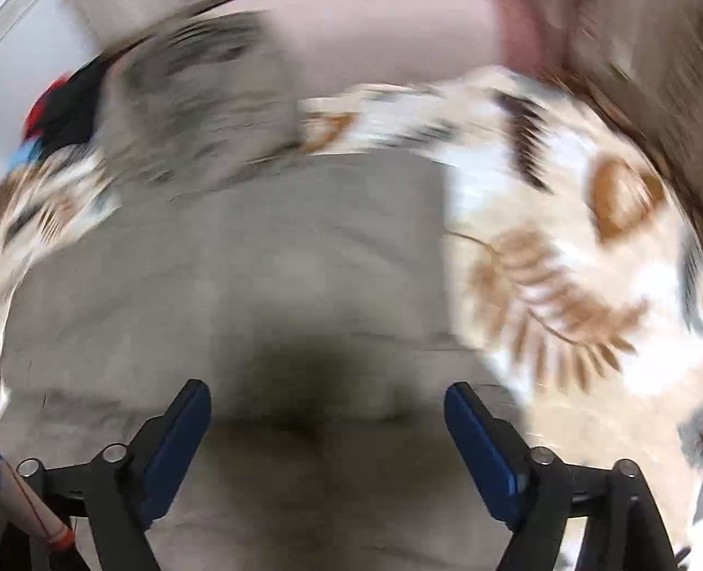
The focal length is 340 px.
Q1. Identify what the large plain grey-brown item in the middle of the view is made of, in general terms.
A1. It is a piece of soft fabric, possibly a garment.

Q2. Point (424, 283) or point (302, 560): which one is farther away from the camera?
A2. Point (424, 283) is the more distant one.

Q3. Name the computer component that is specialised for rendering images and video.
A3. The graphics card (GPU)

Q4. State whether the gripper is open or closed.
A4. The gripper is open.

Q5. Which of the spot at pixel (201, 98) or the spot at pixel (234, 264) is the shorter distance from the camera?
A5. The spot at pixel (234, 264).

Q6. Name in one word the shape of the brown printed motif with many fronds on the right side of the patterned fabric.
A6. Leaf

Q7. Find the depth of the leaf blanket at pixel (580, 264).
A7. Around 23.1 cm.

Q8. Length of the straight line joining the spot at pixel (234, 264) and the spot at pixel (201, 98)?
A8. approx 22.5 cm

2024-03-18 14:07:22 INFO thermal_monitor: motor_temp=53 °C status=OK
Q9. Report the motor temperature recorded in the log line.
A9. 53 °C

